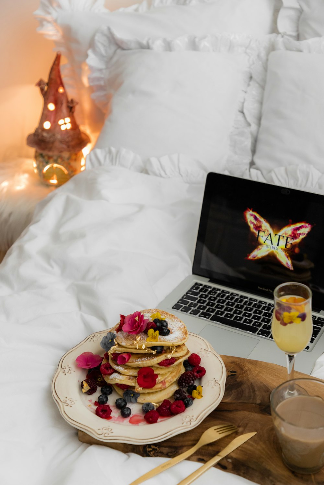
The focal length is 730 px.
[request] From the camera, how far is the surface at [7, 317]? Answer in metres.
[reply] 1.3
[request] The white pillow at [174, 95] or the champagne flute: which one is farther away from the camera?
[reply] white pillow
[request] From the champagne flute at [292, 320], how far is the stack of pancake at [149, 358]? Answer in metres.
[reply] 0.2
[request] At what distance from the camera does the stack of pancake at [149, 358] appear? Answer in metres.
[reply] 1.1
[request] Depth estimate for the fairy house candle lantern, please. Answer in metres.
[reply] 2.1
